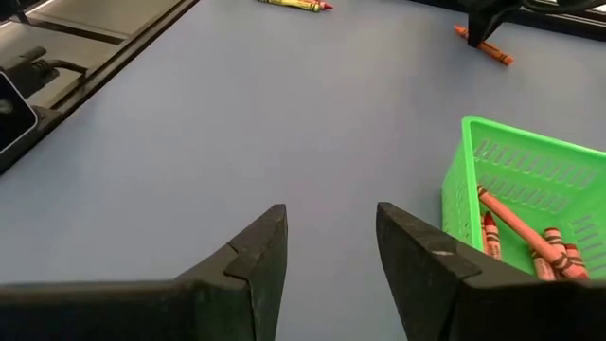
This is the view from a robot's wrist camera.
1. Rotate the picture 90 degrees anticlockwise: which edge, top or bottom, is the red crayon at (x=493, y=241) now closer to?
top
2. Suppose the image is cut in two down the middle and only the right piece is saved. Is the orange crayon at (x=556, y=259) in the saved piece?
yes
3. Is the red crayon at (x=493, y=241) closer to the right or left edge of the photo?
right
